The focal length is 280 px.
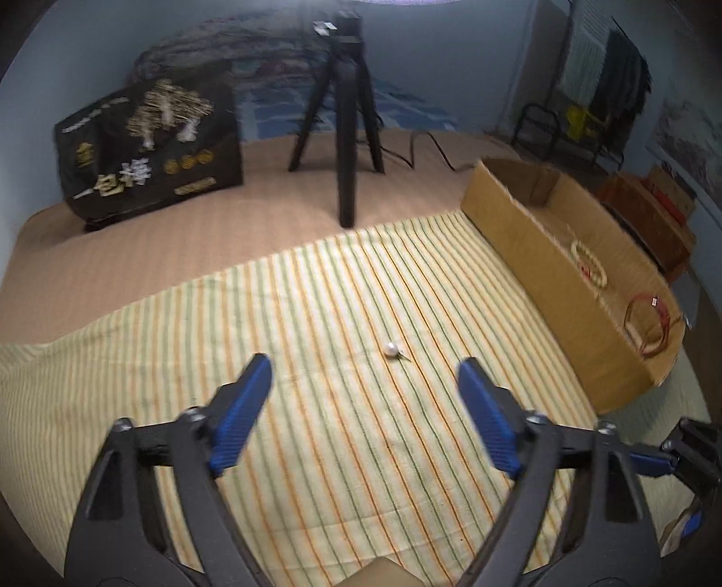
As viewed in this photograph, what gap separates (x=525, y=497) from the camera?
3.9 cm

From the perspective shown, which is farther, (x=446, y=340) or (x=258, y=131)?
(x=258, y=131)

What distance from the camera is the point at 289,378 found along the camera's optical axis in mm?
152

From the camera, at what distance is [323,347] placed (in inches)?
6.59

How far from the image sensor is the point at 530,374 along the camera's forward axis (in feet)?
0.54

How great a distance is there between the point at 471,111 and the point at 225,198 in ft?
6.35

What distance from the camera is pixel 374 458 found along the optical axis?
0.13 metres

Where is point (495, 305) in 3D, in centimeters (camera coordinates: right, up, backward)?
(10.5, -1.6, -20.1)

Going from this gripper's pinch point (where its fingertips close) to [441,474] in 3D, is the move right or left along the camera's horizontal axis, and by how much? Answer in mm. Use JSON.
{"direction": "right", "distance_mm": 44}

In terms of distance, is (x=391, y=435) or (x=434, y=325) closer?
(x=391, y=435)

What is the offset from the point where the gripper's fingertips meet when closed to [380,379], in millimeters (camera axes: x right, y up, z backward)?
(11, -21, -27)

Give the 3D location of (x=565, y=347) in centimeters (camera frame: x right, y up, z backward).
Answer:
(16.1, -4.9, -17.3)

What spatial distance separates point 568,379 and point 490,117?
2106mm

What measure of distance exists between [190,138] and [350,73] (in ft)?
0.56

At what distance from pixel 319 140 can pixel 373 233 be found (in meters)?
0.24

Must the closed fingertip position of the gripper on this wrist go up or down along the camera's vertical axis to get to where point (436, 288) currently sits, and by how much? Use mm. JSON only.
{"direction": "up", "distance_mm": 33}

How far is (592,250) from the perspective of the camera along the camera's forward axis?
0.845 ft

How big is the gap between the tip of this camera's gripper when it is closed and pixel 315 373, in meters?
0.04

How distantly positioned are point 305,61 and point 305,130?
2.492 ft

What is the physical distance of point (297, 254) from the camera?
0.700 ft

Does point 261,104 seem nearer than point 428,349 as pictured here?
No

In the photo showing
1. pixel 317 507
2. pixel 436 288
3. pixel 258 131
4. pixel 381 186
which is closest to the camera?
pixel 317 507

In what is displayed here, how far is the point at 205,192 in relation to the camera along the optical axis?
0.27 meters

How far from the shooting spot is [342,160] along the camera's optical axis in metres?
0.23

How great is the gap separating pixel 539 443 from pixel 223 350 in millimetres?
169

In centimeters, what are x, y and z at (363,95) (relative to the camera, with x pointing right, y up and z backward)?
(0.2, 19.2, -23.5)

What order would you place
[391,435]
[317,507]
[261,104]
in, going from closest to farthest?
[317,507]
[391,435]
[261,104]
